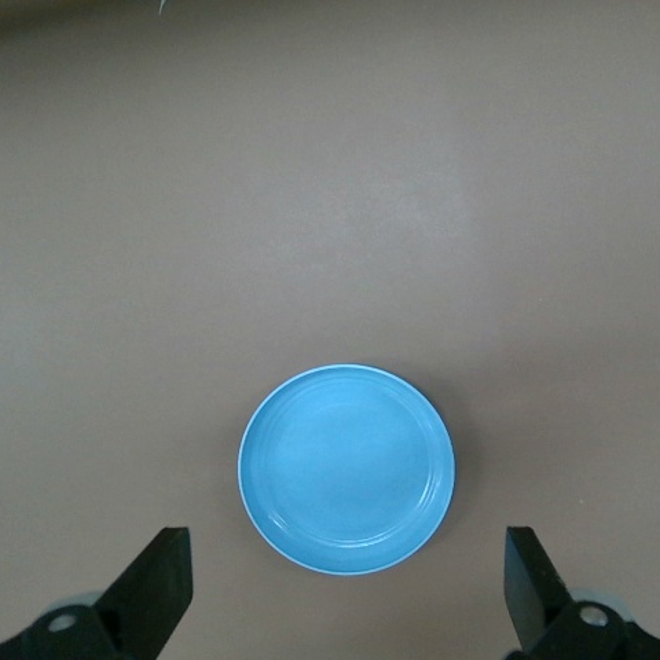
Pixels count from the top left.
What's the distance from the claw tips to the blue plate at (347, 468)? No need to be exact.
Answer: 35 centimeters
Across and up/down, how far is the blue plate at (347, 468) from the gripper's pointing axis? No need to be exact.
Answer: left 2 centimeters; down 9 centimeters
